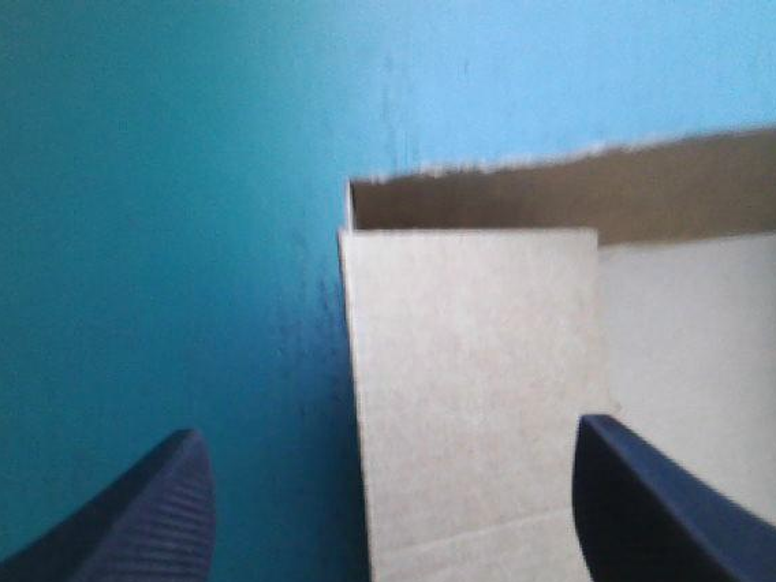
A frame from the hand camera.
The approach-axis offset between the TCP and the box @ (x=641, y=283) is 19 cm.
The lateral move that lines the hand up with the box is 12 cm right.
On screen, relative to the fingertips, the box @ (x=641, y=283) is higher.
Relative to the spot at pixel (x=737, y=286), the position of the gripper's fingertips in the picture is lower.
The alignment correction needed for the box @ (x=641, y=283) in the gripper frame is 12 cm right and 3 cm down.
